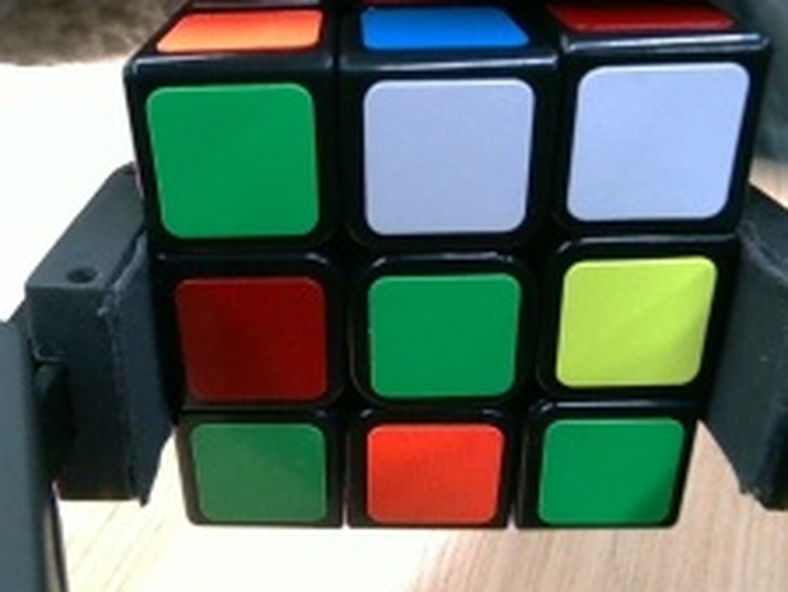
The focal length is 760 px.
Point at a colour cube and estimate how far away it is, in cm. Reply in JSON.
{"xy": [446, 166], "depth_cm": 7.6}
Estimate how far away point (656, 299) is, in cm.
8.1
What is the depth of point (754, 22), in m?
0.08
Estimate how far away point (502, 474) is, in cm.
9.0
